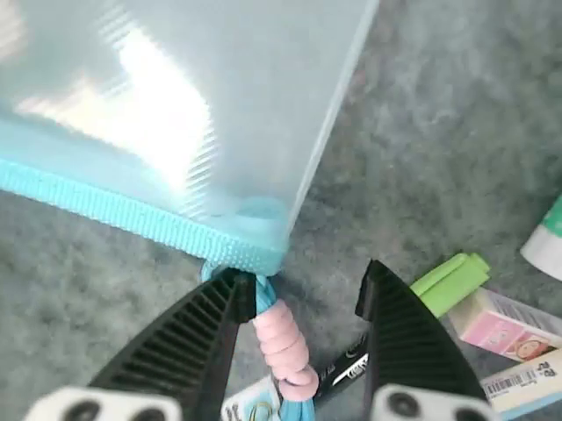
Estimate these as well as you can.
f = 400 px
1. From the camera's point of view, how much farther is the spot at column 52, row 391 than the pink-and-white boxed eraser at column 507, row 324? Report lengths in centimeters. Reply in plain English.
The distance from the camera to the spot at column 52, row 391 minus the distance to the pink-and-white boxed eraser at column 507, row 324 comes out to 3.4cm.
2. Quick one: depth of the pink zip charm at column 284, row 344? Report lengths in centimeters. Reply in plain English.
In this image, the depth of the pink zip charm at column 284, row 344 is roughly 13.5cm.
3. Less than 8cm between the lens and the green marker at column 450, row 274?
No
